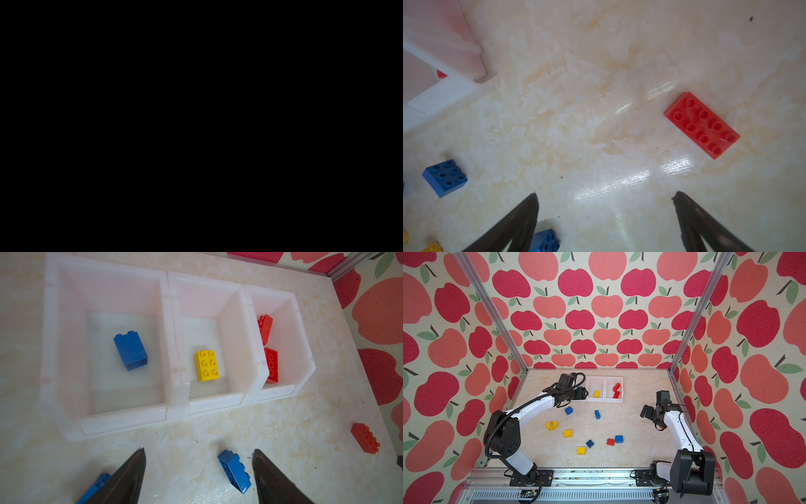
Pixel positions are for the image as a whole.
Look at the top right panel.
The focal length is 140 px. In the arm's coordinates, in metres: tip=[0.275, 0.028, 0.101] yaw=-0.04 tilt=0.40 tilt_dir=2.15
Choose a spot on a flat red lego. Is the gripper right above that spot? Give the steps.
Flat red lego: pixel (701, 125)
Going straight down, the gripper lands at: (621, 151)
Offset right in the picture ≈ 0.083 m
Offset up in the picture ≈ 0.038 m
Picture right, in the arm's axes = (cos(yaw), sin(yaw)) = (cos(-0.04), sin(-0.04)) = (0.999, -0.040)
Picture up, in the arm's axes = (-sin(yaw), cos(yaw)) = (0.040, 0.999)
Move = offset right × picture right + offset up × picture up = 0.083 × (0.999, -0.040) + 0.038 × (0.040, 0.999) = (0.084, 0.035) m
New position = tip + move = (0.275, 0.028) + (0.084, 0.035) = (0.359, 0.063) m
Length of the move = √(0.084² + 0.035²) = 0.091 m
Lined up (within 0.02 m)? 0.091 ≥ 0.02, so no
